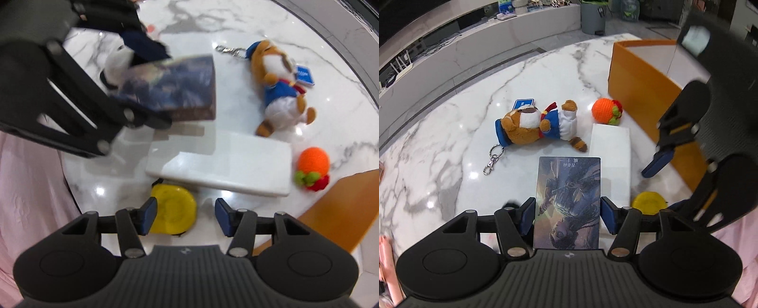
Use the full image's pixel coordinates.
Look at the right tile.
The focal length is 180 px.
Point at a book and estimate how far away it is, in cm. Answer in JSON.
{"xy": [568, 201], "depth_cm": 12.5}
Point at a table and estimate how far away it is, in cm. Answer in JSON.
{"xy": [449, 151], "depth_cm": 27.6}
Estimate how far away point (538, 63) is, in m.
0.40
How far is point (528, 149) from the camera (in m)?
0.27
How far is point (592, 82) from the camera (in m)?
0.35
